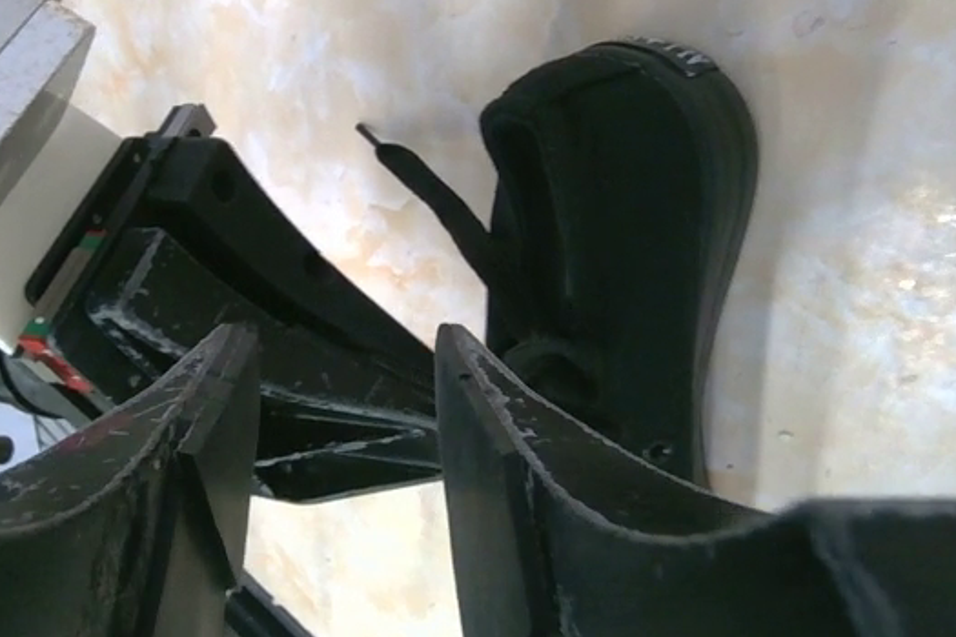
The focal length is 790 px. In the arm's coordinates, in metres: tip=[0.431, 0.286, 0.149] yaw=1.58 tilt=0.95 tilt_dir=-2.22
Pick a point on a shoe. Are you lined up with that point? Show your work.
Shoe: pixel (621, 144)
Going straight down, the gripper lands at: (543, 253)
Error right in the image ≈ 0.010 m
Error up in the image ≈ 0.026 m
Image right, in the arm's axes = (cos(yaw), sin(yaw)) = (cos(1.58), sin(1.58)) = (-0.009, 1.000)
Image up, in the arm's axes = (-sin(yaw), cos(yaw)) = (-1.000, -0.009)
Move = error right · image right + error up · image up = 0.010 · (-0.009, 1.000) + 0.026 · (-1.000, -0.009) = (-0.026, 0.010) m
Target = tip + move = (0.431, 0.286) + (-0.026, 0.010) = (0.405, 0.296) m
Length of the move = √((-0.026)² + 0.010²) = 0.028 m
Lined up (within 0.02 m)? 0.028 ≥ 0.02, so no
